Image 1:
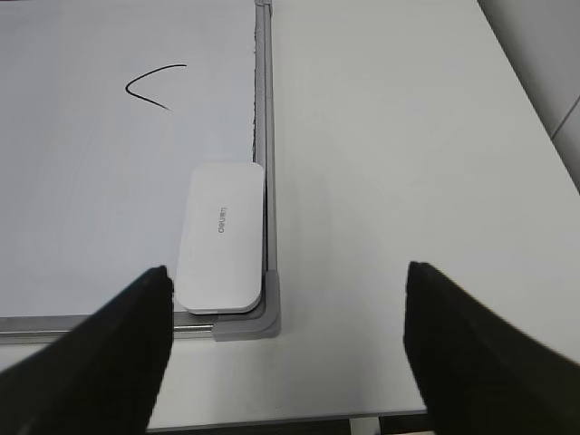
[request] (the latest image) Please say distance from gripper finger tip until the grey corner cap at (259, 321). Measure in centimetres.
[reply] 20.0 centimetres
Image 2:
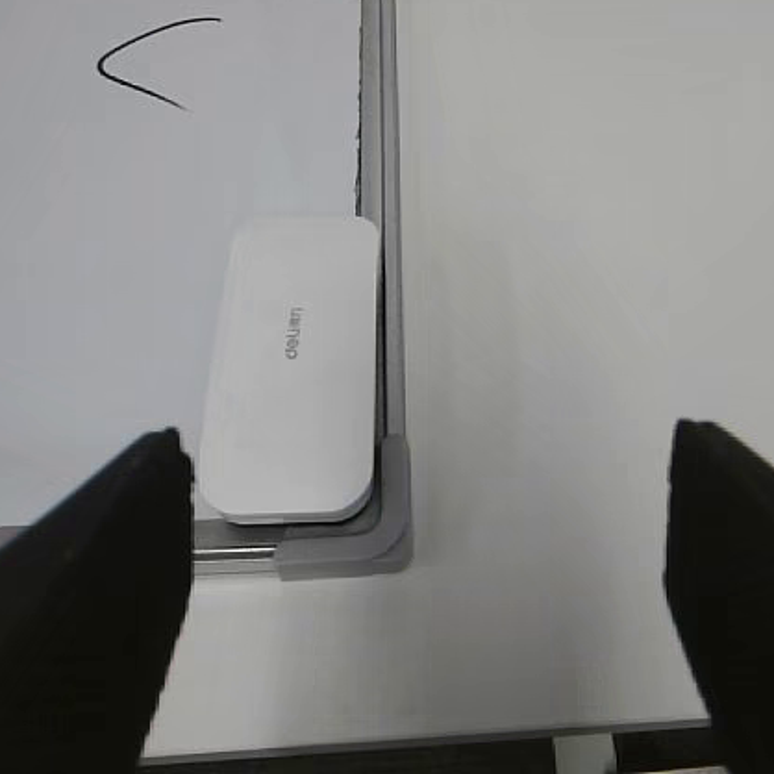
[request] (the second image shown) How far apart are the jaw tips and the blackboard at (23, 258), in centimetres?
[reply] 33.0 centimetres
